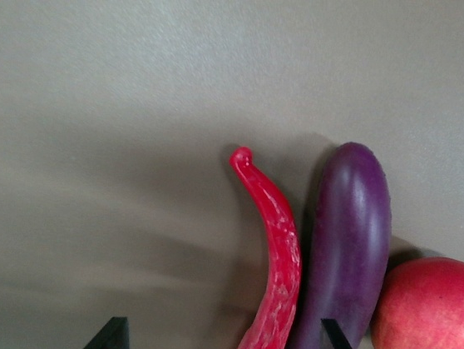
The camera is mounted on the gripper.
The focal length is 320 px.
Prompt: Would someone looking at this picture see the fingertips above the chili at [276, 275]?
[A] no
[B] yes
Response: [A] no

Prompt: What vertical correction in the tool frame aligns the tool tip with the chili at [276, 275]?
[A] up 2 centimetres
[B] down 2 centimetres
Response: [A] up 2 centimetres

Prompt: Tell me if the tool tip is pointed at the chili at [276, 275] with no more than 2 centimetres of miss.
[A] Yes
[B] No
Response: [B] No

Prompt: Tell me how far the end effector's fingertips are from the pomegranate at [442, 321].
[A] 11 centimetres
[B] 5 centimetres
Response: [A] 11 centimetres

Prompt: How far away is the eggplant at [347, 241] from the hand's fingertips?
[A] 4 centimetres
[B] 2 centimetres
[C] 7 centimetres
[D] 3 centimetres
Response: [C] 7 centimetres

